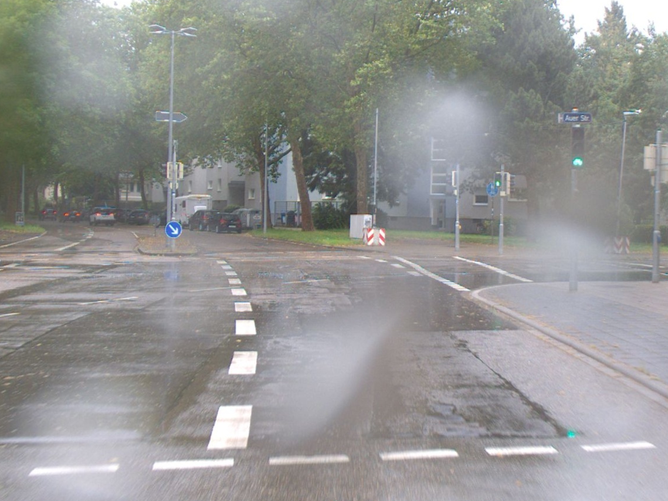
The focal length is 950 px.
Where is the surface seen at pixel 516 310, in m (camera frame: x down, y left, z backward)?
(0.89, -2.84, -14.63)

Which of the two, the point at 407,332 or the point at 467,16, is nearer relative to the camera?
the point at 407,332

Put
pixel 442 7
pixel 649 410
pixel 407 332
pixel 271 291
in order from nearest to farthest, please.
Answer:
pixel 649 410 < pixel 407 332 < pixel 271 291 < pixel 442 7

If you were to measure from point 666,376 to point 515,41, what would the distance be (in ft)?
127

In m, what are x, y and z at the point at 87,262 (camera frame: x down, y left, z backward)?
(0.33, 7.24, -28.66)

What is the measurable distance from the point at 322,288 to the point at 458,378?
1049cm

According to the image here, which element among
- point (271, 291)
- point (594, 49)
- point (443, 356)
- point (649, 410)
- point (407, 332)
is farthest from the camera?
point (594, 49)

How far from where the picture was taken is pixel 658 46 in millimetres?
55995

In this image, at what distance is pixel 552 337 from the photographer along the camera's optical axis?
11.8 meters

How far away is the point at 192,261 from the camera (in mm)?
36158

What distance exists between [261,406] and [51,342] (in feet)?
13.4

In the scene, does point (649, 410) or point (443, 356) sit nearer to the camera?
point (649, 410)

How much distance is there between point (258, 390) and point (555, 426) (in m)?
2.71

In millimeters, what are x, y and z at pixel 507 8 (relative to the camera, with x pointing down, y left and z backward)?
(-12081, -9068, -48652)

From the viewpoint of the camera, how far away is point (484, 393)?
818cm

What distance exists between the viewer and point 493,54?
47.1 meters

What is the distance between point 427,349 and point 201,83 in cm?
3837

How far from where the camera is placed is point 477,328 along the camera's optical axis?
12470 millimetres

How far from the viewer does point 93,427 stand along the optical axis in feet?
22.6

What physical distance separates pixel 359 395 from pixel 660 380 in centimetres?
288

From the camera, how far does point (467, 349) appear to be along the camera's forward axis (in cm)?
1074

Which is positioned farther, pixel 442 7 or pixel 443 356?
pixel 442 7

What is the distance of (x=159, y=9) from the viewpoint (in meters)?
45.2
